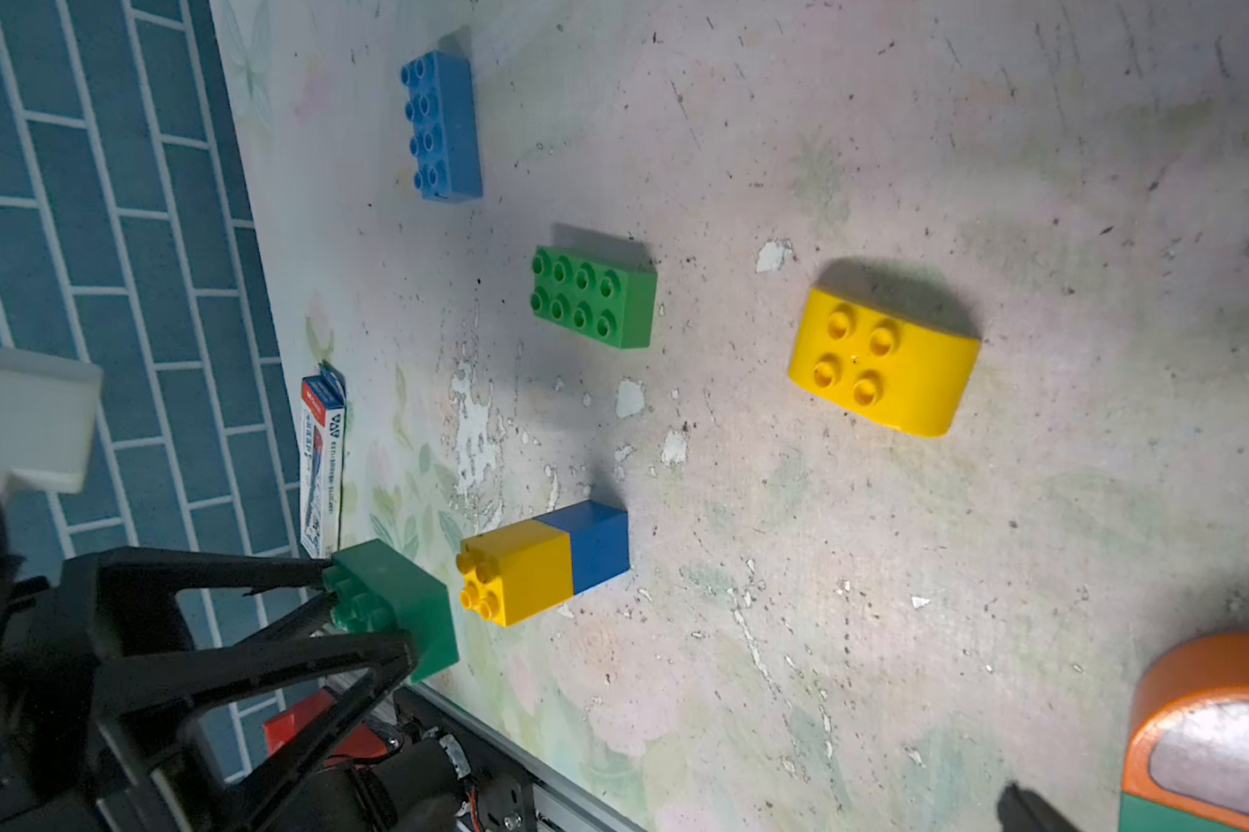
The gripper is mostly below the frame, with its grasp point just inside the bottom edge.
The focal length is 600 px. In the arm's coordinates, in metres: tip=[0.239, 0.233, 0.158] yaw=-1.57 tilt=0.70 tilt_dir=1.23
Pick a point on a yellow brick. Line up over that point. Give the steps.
Yellow brick: pixel (878, 364)
Where the gripper would land: (984, 551)
Gap right in the picture ≈ -0.034 m
Gap up in the picture ≈ 0.059 m
Picture right, in the arm's axes = (cos(yaw), sin(yaw)) = (cos(-1.57), sin(-1.57)) = (0.001, -1.000)
Picture up, in the arm's axes = (-sin(yaw), cos(yaw)) = (1.000, 0.001)
Move = gap right · picture right + gap up · picture up = -0.034 · (0.001, -1.000) + 0.059 · (1.000, 0.001) = (0.059, 0.034) m
Target = tip + move = (0.239, 0.233) + (0.059, 0.034) = (0.298, 0.267) m
Length of the move = √(0.059² + 0.034²) = 0.068 m
Already lined up (within 0.02 m)? 0.068 ≥ 0.02, so no
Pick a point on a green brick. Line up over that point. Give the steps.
Green brick: pixel (595, 298)
Where the gripper would land: (984, 551)
Gap right in the picture ≈ -0.170 m
Gap up in the picture ≈ 0.080 m
Picture right, in the arm's axes = (cos(yaw), sin(yaw)) = (cos(-1.57), sin(-1.57)) = (0.001, -1.000)
Picture up, in the arm's axes = (-sin(yaw), cos(yaw)) = (1.000, 0.001)
Move = gap right · picture right + gap up · picture up = -0.170 · (0.001, -1.000) + 0.080 · (1.000, 0.001) = (0.080, 0.170) m
Target = tip + move = (0.239, 0.233) + (0.080, 0.170) = (0.319, 0.403) m
Length of the move = √(0.080² + 0.170²) = 0.188 m
Already lined up (within 0.02 m)? 0.188 ≥ 0.02, so no
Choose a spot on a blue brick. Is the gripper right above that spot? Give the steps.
Blue brick: pixel (436, 80)
Where the gripper would land: (984, 551)
Gap right in the picture ≈ -0.288 m
Gap up in the picture ≈ 0.185 m
Picture right, in the arm's axes = (cos(yaw), sin(yaw)) = (cos(-1.57), sin(-1.57)) = (0.001, -1.000)
Picture up, in the arm's axes = (-sin(yaw), cos(yaw)) = (1.000, 0.001)
Move = gap right · picture right + gap up · picture up = -0.288 · (0.001, -1.000) + 0.185 · (1.000, 0.001) = (0.185, 0.288) m
Target = tip + move = (0.239, 0.233) + (0.185, 0.288) = (0.424, 0.521) m
Length of the move = √(0.185² + 0.288²) = 0.342 m
Lined up (within 0.02 m)? 0.342 ≥ 0.02, so no
